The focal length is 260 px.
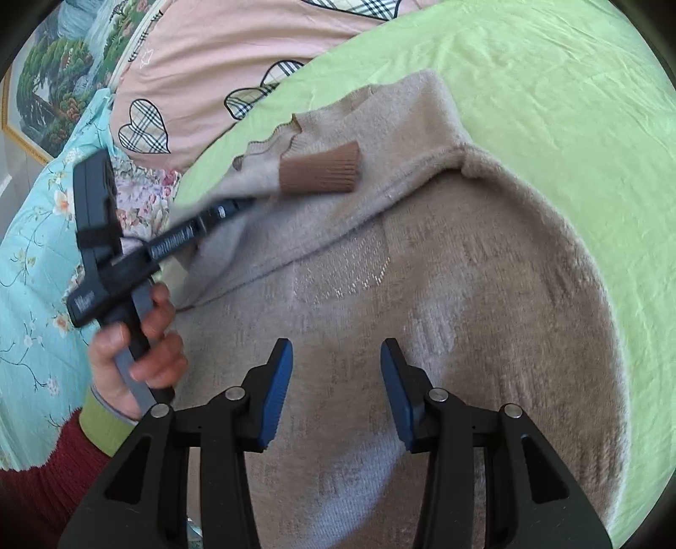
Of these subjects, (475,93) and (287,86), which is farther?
(287,86)

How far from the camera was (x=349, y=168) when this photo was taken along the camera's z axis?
0.196 metres

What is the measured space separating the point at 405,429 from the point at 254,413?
0.049 metres

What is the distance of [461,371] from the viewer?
10.0cm

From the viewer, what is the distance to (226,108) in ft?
1.479

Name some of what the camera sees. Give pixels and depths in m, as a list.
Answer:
- floral garment [140, 199]: 0.548 m

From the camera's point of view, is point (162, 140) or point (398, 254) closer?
point (398, 254)

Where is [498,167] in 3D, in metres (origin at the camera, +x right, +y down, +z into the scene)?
(0.089, -0.060, 0.111)

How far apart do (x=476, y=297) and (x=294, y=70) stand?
0.515m

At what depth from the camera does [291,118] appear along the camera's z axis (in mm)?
313

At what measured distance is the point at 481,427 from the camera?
0.211 feet

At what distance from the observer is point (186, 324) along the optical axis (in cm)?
28.5

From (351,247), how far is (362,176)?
2.71 inches

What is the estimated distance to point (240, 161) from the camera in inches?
13.98

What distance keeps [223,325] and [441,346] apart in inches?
7.95

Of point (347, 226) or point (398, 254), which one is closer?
point (398, 254)

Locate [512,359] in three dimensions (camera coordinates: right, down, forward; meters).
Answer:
(0.071, 0.032, 0.083)

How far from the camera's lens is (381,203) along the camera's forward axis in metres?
0.171
